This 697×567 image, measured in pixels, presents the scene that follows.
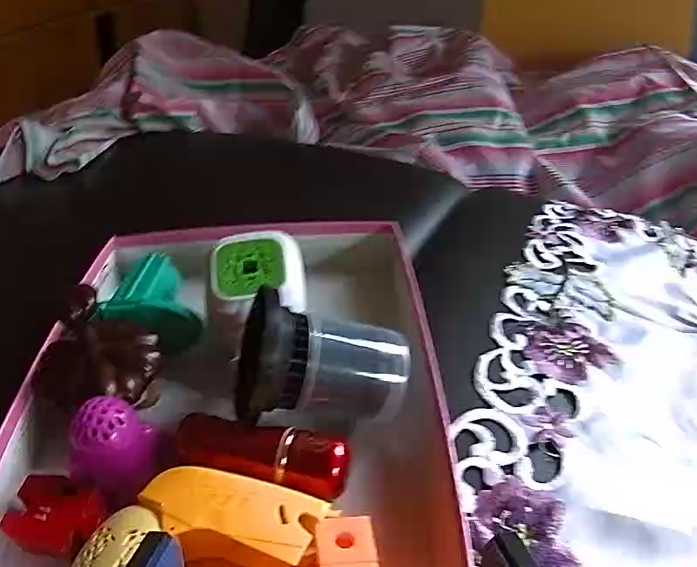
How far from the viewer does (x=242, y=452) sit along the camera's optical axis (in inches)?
7.75

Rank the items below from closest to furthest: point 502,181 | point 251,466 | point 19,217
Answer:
point 251,466 → point 19,217 → point 502,181

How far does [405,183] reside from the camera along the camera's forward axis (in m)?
0.49

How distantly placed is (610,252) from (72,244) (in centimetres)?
43.8

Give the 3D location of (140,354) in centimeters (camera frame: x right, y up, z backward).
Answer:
(-9.6, -3.0, -23.4)

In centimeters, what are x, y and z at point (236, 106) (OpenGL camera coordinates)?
(-14.7, 24.5, -69.2)

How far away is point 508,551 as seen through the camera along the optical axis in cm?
9.3

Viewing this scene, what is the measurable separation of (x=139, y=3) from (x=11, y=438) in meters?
1.37

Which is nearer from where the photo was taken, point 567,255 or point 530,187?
point 567,255

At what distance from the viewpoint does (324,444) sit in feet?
0.65

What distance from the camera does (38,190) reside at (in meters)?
0.52

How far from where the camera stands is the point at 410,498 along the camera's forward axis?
205 mm

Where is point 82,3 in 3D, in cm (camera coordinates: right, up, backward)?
(-61.1, 71.0, -105.2)

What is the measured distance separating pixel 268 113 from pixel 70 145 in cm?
24.9

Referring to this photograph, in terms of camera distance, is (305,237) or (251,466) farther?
(305,237)

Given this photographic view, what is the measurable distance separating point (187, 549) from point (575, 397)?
8.12 inches

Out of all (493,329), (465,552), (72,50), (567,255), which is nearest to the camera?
(465,552)

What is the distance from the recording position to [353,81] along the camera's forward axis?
77.9 cm

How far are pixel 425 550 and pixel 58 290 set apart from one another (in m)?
0.31

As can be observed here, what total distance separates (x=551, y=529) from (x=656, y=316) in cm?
20.5

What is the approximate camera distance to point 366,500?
0.20m

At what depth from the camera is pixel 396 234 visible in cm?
32.8

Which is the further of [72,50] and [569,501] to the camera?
[72,50]
